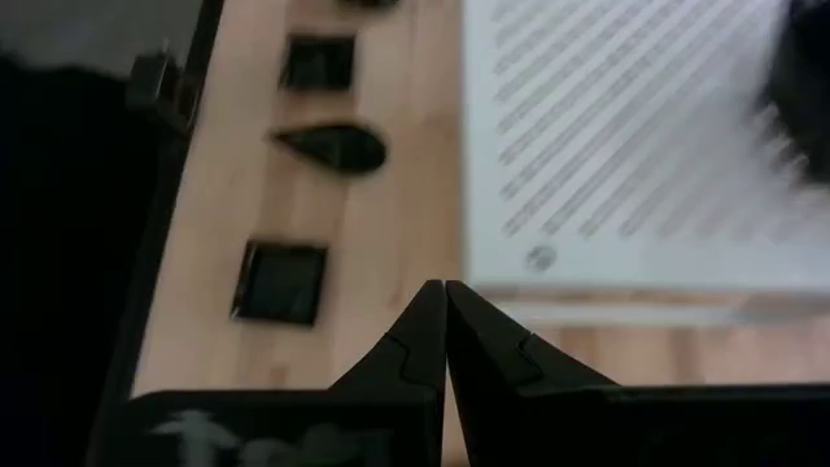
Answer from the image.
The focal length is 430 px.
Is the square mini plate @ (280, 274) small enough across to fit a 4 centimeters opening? No.
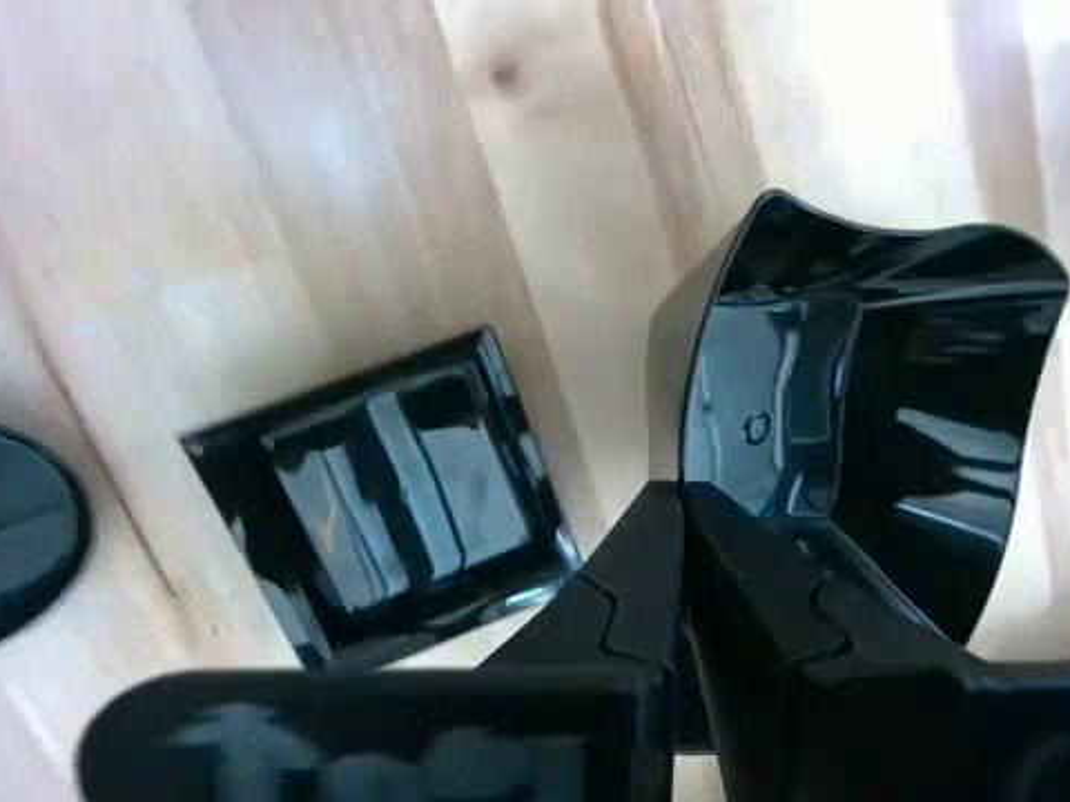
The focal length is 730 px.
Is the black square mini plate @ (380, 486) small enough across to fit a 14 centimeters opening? Yes.
